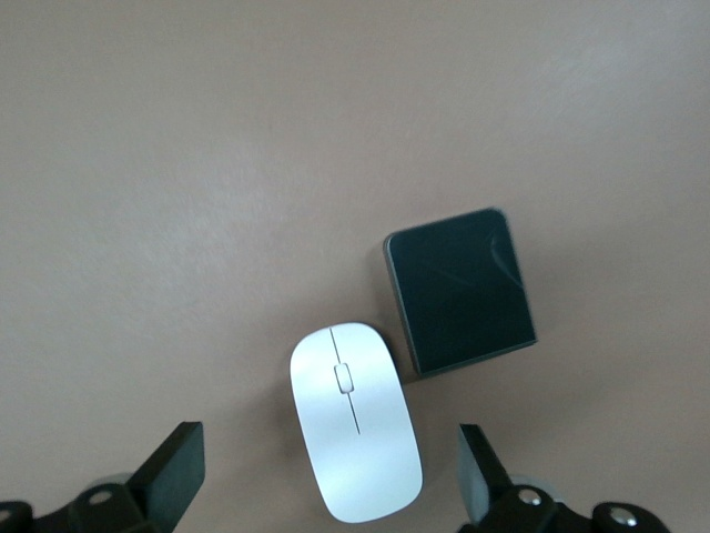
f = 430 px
The mouse, as compared with the phone, is found further to the left in the image.
The way the phone must go, vertically in the frame, to land at the mouse is down.
